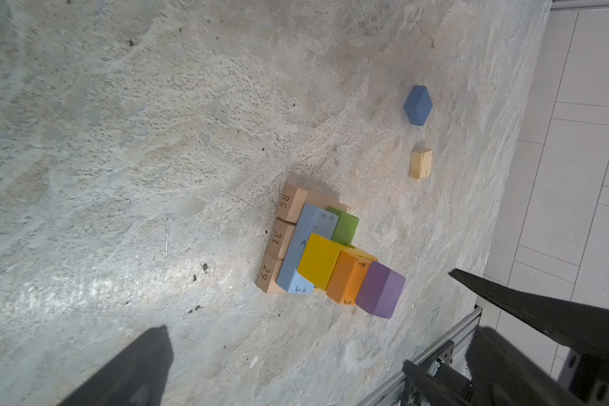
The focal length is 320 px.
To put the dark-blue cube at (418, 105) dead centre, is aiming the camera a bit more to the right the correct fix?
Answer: yes
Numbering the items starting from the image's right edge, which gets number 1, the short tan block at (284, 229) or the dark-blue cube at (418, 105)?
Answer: the dark-blue cube
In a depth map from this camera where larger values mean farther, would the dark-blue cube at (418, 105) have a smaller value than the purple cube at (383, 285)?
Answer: no
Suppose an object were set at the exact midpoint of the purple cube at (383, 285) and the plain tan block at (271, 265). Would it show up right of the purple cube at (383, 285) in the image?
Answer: no
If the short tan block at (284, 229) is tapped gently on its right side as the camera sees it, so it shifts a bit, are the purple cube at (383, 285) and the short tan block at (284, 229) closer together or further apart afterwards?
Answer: further apart
